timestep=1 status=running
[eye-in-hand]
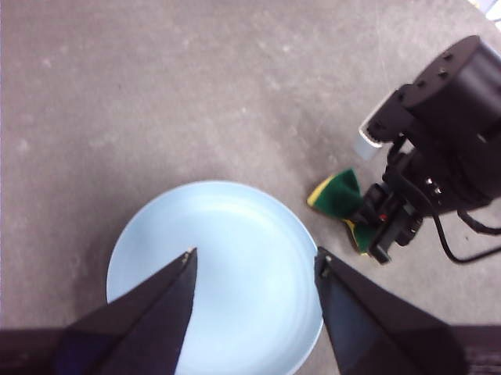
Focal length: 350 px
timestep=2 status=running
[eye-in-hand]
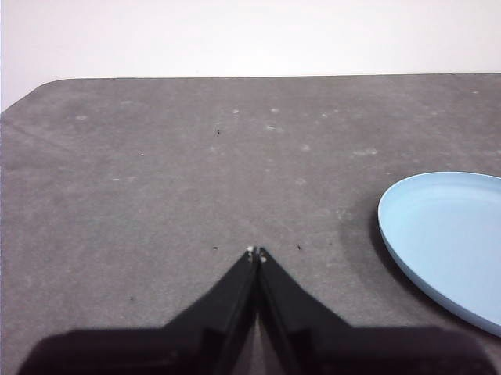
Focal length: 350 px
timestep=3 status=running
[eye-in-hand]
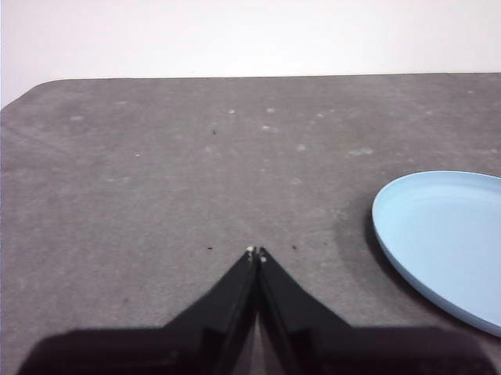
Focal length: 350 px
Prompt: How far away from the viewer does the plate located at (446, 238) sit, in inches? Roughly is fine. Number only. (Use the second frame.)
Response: 12

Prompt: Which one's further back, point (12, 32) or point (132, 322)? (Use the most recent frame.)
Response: point (12, 32)

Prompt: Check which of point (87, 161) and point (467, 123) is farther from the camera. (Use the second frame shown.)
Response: point (467, 123)

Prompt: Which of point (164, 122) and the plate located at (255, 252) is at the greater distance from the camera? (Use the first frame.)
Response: point (164, 122)

